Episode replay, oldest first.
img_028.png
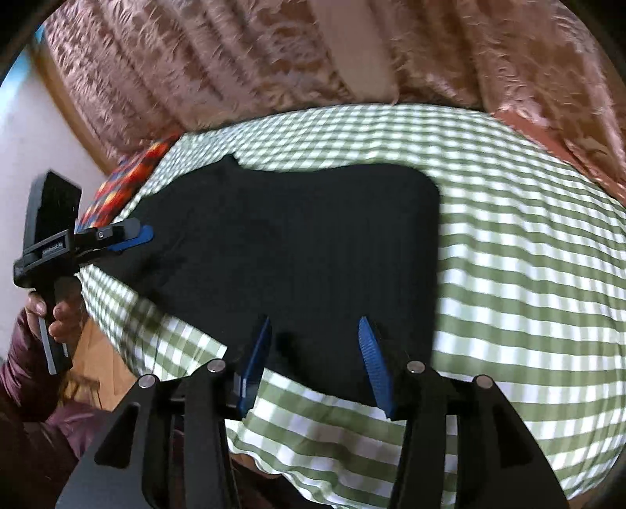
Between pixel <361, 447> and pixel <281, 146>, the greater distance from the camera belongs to pixel <281, 146>.
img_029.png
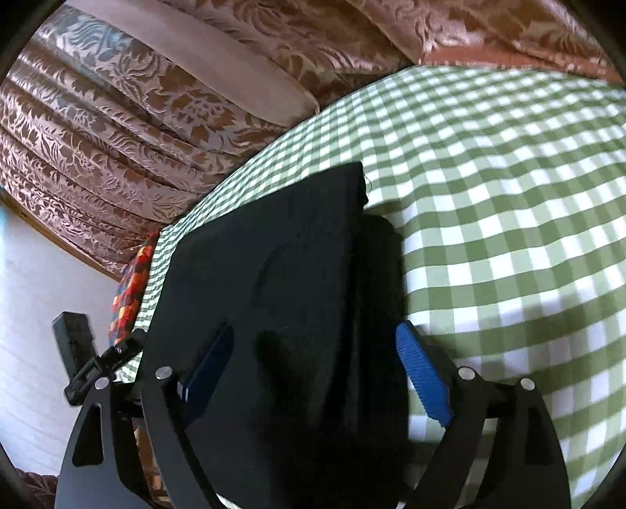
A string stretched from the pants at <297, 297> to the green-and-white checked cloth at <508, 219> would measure 5.5in.
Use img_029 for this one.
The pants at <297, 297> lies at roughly 4.7in from the camera.
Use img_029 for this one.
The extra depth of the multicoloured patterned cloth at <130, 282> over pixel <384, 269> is 18.2in.
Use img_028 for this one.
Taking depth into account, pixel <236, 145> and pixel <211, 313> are 14.8in apart.
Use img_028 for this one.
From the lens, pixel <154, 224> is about 13.0in away.
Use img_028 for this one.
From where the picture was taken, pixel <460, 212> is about 8.0in away.
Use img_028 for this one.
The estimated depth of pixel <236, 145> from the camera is 17.2in.
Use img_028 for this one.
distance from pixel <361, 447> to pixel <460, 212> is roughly 8.7in
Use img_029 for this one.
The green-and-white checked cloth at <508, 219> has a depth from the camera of 4.4in.
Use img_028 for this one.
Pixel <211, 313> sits 8.0in from the camera.
